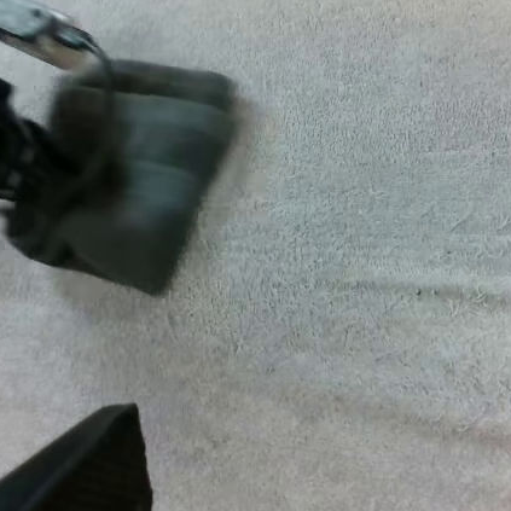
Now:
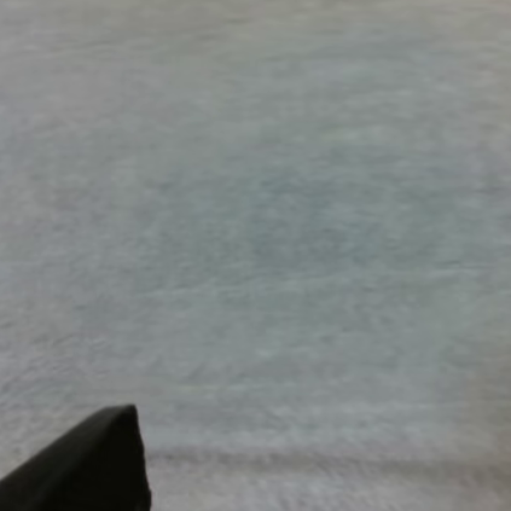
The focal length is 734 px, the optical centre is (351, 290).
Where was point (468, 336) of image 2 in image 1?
out of view
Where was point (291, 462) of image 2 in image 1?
out of view
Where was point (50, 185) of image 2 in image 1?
[339, 58]
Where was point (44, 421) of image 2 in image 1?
[328, 257]
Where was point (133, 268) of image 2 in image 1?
[411, 131]
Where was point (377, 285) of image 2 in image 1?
out of view
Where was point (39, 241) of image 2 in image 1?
[328, 106]
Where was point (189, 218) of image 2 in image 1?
[465, 85]
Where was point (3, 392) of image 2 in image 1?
[294, 232]
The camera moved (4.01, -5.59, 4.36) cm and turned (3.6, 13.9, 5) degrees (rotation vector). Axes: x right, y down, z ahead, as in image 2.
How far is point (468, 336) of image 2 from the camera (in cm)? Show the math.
Same point in image 1: out of view, so can't triangulate
Depth ≈ 35.3 cm
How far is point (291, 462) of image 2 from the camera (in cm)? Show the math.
Same point in image 1: out of view, so can't triangulate
Depth ≈ 35.6 cm
